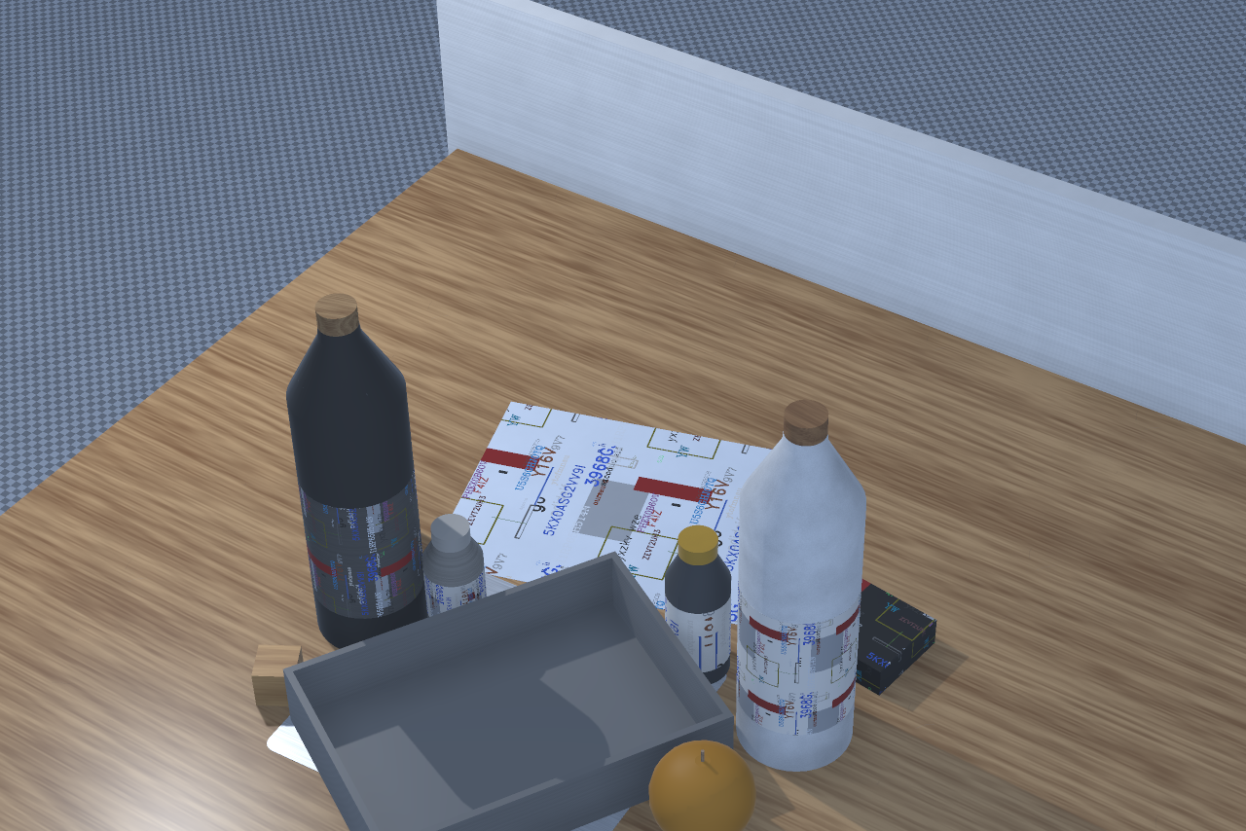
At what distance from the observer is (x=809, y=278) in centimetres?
228.2

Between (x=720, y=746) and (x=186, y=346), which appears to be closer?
(x=720, y=746)

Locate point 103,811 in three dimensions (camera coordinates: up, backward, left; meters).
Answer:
(-0.291, -1.814, 0.381)

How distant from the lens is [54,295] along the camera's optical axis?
129.81 inches

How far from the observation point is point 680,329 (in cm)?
223.3

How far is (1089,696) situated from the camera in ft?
6.176

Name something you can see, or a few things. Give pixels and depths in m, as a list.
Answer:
- bottle (799,597): 1.714 m

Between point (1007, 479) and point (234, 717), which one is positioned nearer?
point (234, 717)

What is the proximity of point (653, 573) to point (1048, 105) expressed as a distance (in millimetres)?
1807

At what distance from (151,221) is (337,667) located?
168.5cm

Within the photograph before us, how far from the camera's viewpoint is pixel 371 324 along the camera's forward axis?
7.372ft

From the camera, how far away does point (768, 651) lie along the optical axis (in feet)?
5.766

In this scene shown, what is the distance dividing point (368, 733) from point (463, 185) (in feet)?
2.359

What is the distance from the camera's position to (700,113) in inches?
88.32

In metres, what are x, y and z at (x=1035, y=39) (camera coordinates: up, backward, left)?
(0.569, -3.735, -0.623)

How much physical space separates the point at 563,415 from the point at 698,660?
34.2 cm

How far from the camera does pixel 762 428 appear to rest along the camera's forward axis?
2.127 meters

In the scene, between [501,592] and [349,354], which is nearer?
[349,354]
